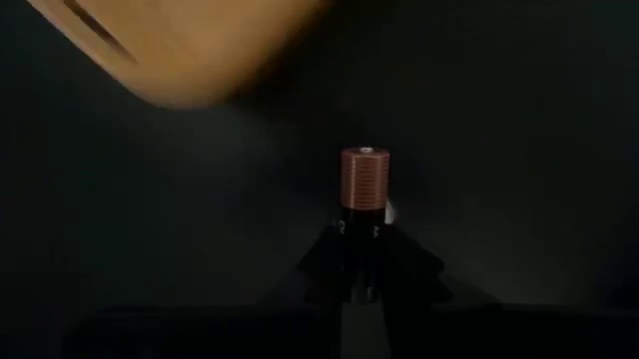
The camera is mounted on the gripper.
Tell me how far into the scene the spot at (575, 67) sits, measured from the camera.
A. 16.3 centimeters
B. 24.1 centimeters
A
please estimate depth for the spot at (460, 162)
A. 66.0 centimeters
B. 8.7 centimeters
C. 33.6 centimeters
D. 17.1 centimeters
D
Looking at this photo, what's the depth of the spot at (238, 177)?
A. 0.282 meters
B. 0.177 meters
B
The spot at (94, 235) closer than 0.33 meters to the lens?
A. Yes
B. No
A
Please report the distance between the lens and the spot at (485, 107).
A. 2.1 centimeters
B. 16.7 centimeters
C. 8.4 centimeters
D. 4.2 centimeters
B
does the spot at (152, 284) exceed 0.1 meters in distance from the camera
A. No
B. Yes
B
